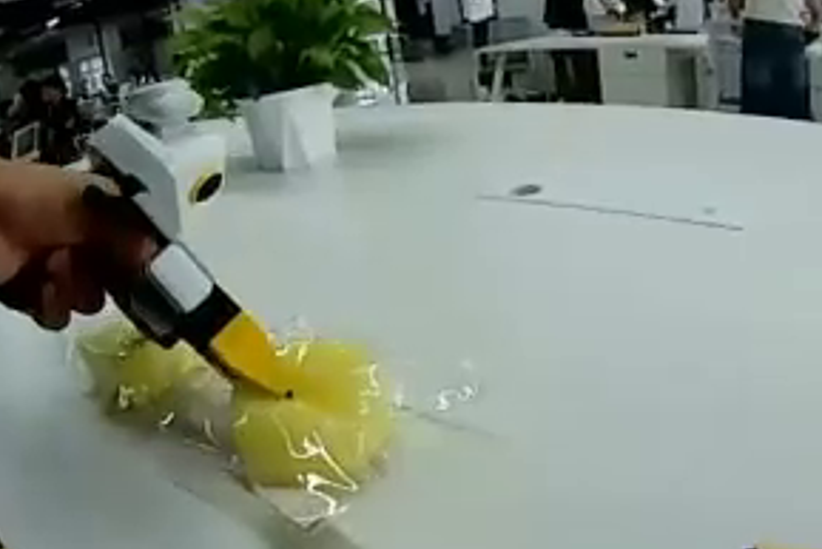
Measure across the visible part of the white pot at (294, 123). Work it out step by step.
Actual size ≈ 14.1 cm
Edge pixels: (251, 138), (335, 122)
Apparent size = √((335 − 251)² + (138 − 122)²) = 86 px
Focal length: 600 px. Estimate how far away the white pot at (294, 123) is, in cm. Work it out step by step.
Distance = focal length × actual size / apparent size = 600 × 14.1 / 86 = 98.4 cm
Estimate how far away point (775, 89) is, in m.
2.18
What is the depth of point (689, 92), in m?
3.00
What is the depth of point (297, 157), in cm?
97.2
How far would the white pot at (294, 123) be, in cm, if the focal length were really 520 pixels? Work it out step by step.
Distance = focal length × actual size / apparent size = 520 × 14.1 / 86 = 85.3 cm
